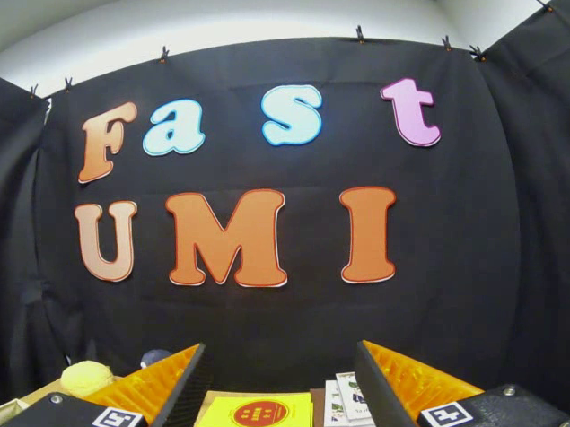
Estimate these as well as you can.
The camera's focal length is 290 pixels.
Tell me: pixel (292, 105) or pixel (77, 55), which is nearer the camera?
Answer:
The nearer one is pixel (292, 105).
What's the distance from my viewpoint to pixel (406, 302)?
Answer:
That's 73.9 cm.
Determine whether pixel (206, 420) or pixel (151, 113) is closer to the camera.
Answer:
The closer one is pixel (206, 420).
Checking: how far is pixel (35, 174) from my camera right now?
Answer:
89.5 cm from the camera.
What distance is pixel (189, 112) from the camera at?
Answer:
Estimated at 84.3 cm.
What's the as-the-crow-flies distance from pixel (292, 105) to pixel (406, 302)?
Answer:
The distance is about 71.8 cm.
